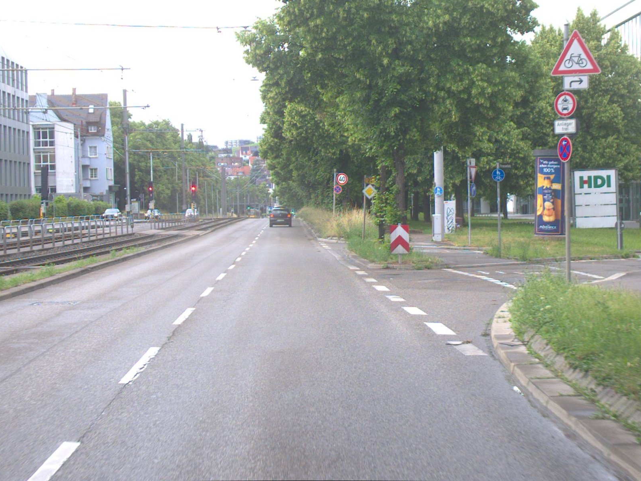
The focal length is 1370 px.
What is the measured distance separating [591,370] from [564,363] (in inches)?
39.2

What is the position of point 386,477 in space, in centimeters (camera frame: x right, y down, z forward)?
(39, 139, 808)

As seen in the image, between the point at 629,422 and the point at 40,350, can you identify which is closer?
the point at 629,422

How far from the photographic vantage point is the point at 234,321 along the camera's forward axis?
18481 mm

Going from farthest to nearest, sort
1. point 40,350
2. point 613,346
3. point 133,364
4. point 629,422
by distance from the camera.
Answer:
point 40,350
point 133,364
point 613,346
point 629,422

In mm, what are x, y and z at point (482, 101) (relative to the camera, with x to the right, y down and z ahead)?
(4424, -3769, 37518)

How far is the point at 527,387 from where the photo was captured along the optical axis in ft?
40.0

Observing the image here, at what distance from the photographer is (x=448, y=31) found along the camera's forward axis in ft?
121

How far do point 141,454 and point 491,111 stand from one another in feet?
106

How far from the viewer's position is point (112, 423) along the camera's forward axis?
9.93 metres

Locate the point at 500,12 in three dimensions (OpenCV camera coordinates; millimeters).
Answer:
(4880, -6127, 37153)

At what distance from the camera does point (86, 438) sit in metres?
9.31

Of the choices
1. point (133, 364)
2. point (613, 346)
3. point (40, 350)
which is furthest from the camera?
point (40, 350)

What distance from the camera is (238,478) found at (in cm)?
805

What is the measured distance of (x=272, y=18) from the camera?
3962 cm

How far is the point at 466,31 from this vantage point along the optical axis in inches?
1480

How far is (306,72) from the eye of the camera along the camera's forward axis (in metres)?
38.6

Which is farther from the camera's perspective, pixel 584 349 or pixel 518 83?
pixel 518 83

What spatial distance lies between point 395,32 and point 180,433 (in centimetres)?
2887

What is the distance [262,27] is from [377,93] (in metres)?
3.85

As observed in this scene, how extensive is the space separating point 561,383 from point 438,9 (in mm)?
28499

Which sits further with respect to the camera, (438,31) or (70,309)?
(438,31)

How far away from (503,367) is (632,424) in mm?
4144
